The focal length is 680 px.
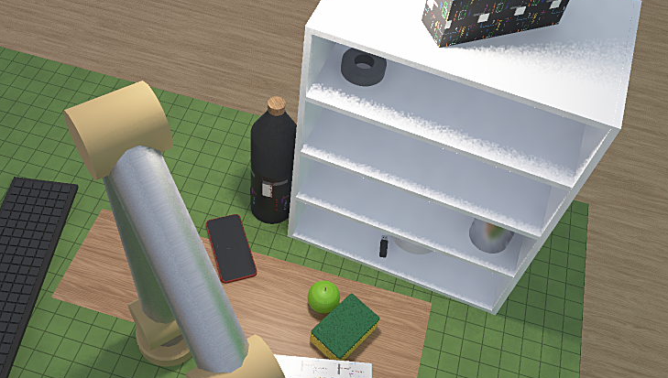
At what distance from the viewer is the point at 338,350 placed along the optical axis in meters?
1.193

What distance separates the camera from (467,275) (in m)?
1.342

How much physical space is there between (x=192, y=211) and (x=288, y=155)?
0.934 feet

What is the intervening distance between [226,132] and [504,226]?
2.228 ft

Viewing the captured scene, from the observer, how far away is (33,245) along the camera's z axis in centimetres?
127.6

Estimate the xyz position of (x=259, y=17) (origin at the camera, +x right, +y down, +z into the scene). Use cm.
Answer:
(-29.4, -67.9, 269.8)

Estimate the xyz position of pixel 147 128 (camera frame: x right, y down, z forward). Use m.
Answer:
(-0.206, -0.067, 0.747)

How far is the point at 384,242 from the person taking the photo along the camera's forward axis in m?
1.356

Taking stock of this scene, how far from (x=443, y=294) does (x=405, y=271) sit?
85 mm

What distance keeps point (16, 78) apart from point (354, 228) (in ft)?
2.791

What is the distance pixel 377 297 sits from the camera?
1.305 meters

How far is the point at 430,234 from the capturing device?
48.42 inches

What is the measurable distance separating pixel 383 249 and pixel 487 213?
295 mm

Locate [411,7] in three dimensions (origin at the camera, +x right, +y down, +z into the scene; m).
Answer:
(0.110, -0.257, 0.973)

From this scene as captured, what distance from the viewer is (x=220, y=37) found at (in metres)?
2.609

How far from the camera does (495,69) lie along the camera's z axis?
91.5 cm

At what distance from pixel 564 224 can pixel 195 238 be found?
3.066 ft

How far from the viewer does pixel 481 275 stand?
1.346 m
